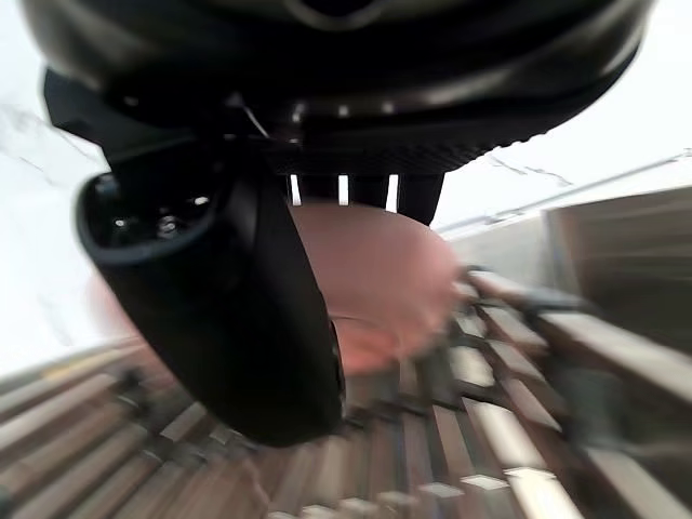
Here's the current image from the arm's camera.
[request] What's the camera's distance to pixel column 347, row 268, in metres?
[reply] The camera is 0.109 m from pixel column 347, row 268.
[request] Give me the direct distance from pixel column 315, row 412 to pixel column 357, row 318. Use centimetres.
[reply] ~4.3 cm
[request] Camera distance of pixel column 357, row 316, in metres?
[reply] Approximately 0.112 m.
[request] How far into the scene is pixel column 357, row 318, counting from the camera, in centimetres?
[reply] The depth is 11.3 cm.
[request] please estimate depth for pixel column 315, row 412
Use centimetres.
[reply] It's roughly 7.3 cm from the lens.
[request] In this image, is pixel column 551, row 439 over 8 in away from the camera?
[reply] no
